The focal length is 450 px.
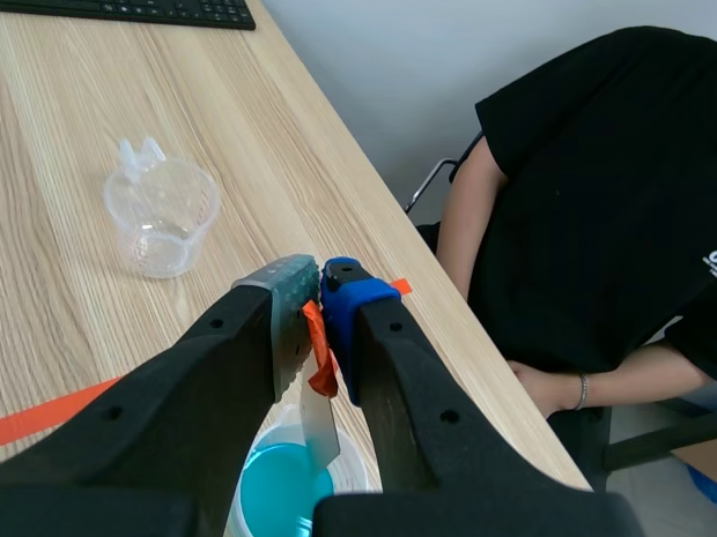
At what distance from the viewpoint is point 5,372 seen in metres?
0.352

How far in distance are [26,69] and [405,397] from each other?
0.638m

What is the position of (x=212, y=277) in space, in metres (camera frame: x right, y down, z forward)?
(-0.148, 0.009, 0.460)

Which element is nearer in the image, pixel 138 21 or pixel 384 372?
pixel 384 372

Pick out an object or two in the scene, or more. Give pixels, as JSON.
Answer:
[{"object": "blue beaker", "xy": [289, 491]}, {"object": "orange tag", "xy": [318, 356]}, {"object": "plate", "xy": [316, 422]}]

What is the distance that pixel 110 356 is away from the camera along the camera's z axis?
0.386 metres

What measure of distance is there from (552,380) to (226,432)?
67.4 cm

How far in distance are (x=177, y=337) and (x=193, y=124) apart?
28.7 cm

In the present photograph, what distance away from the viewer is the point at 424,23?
789 millimetres

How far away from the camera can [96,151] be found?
0.488m

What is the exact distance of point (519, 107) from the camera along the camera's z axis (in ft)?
2.190

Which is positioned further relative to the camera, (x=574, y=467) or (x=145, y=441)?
(x=574, y=467)

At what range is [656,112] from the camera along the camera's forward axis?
0.555 m

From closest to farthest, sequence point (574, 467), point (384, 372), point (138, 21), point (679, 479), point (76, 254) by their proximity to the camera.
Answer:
point (384, 372) < point (76, 254) < point (574, 467) < point (138, 21) < point (679, 479)

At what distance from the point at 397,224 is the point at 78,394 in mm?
396

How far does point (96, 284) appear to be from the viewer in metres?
0.414

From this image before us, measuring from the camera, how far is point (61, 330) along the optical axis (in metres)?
0.382

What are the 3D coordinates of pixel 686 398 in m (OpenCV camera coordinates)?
(1.123, 0.448, 1.523)
